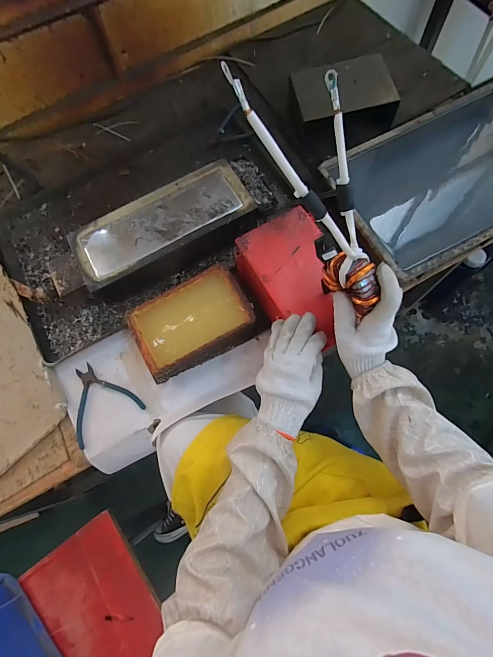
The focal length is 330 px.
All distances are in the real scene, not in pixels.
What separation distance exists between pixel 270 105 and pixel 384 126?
294 millimetres

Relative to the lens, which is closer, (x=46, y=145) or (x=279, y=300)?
(x=279, y=300)

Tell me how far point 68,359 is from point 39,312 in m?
0.127

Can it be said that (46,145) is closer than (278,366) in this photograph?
No

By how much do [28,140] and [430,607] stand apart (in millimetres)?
1119

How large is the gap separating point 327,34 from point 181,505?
3.856 feet

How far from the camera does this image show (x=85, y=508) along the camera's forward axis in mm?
1271

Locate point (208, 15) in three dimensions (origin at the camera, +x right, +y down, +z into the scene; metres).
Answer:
(-0.097, -0.790, 0.832)

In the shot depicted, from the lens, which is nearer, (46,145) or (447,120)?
(447,120)

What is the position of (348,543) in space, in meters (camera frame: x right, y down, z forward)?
(0.091, 0.192, 0.295)

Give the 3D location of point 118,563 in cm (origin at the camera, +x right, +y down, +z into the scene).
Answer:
(-22.8, 41.9, 58.9)

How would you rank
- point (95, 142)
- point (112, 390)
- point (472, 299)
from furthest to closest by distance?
point (472, 299) → point (95, 142) → point (112, 390)

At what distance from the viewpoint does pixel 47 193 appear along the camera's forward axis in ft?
2.541

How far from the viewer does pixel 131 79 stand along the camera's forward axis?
85.5 cm

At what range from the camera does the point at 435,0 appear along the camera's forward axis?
42.99 inches

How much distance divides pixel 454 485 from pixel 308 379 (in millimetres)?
196

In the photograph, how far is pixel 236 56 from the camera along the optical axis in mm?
882

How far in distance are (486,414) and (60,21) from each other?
178.4 centimetres

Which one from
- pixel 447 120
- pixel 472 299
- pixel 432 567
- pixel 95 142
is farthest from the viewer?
pixel 472 299

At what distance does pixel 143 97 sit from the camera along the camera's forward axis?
0.876 meters

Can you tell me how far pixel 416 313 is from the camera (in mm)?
1428

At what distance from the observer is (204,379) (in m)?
0.596

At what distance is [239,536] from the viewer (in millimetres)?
369
